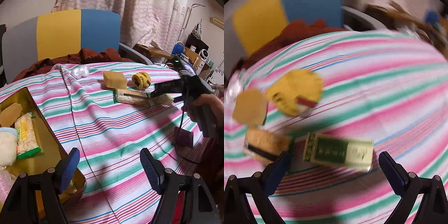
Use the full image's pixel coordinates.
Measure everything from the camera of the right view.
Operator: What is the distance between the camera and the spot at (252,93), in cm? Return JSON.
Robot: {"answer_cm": 13.2}
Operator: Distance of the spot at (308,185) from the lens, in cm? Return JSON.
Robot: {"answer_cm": 11.0}
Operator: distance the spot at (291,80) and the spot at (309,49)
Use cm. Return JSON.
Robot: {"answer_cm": 13.8}
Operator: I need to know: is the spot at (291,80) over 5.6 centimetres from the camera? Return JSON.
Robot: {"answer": true}
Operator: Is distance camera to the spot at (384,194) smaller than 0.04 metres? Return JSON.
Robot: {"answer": false}
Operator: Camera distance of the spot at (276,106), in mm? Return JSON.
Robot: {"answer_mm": 117}
